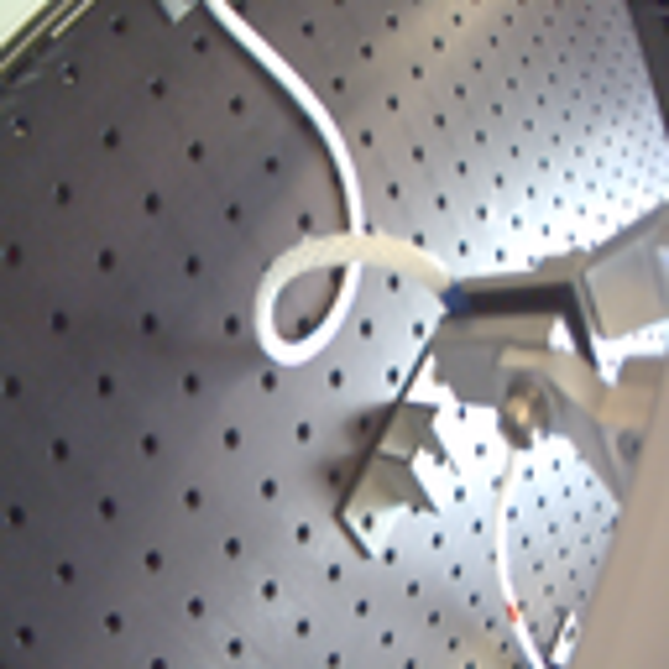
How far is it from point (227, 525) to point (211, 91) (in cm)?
13.2

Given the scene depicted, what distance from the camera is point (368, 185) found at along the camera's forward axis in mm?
256

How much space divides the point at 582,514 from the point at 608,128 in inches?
9.38

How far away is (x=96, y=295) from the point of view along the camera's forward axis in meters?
0.184

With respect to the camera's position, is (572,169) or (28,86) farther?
(572,169)

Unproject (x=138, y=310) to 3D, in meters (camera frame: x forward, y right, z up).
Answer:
(0.193, -0.074, 0.008)

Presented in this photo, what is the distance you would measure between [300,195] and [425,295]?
3.23 inches

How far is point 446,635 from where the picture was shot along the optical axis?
298mm

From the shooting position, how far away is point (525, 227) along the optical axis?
33.3 centimetres

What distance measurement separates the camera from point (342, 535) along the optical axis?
0.252 m

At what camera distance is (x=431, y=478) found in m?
0.244

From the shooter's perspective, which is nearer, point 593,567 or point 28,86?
point 28,86

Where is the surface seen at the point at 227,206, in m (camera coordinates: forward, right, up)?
(0.214, -0.045, 0.040)

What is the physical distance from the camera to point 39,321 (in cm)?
17.1

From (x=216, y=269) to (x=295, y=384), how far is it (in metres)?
0.051

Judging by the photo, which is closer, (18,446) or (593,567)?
(18,446)

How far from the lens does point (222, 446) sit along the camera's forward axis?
21.5 cm
